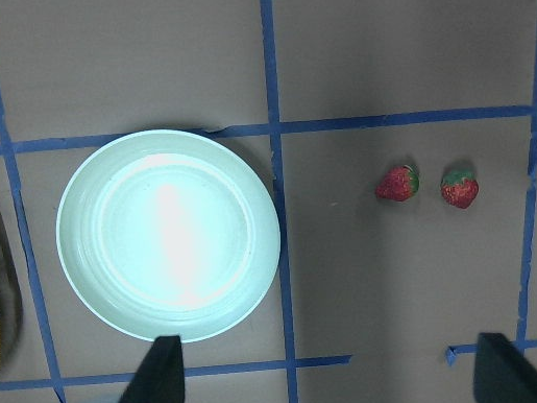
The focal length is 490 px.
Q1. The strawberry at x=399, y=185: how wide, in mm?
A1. Best guess: 33 millimetres.

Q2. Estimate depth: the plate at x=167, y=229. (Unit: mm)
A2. Roughly 450 millimetres from the viewpoint.

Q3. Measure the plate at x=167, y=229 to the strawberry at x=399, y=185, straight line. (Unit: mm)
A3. approx 214 millimetres

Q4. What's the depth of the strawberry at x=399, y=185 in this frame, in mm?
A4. About 427 millimetres from the camera.

